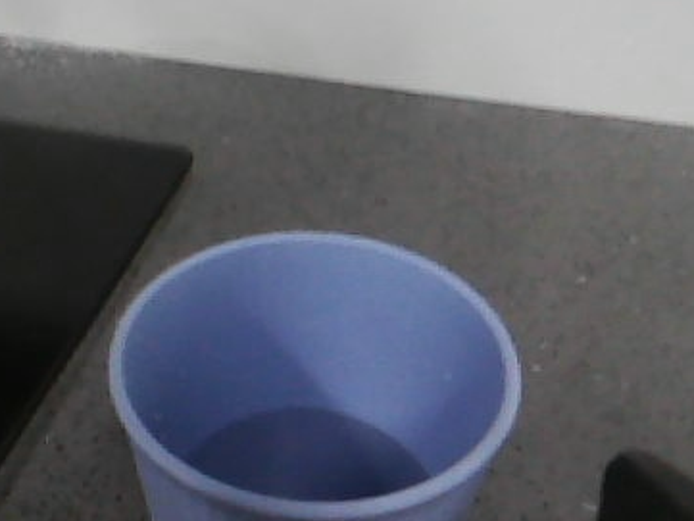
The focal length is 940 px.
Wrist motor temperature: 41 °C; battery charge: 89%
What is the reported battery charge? 89%
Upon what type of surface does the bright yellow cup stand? The cup is blue rather than yellow, and it stands on a speckled grey surface.
Length of the straight line joining pixel column 329, row 14 and the pale-blue ribbed cup at column 310, row 483? 307 millimeters
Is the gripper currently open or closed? This cannot be determined, as too little of the gripper is visible in the photograph.
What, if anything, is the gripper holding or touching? Nothing that can be seen
Now determine: pixel column 258, row 131 or pixel column 72, row 360, which is farther from the camera? pixel column 258, row 131
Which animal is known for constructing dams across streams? The beaver
What's the camera's distance to pixel column 354, row 471? 246 millimeters
Can you tell me which is farther away, pixel column 675, row 331 or the pale-blue ribbed cup at column 310, row 483? pixel column 675, row 331
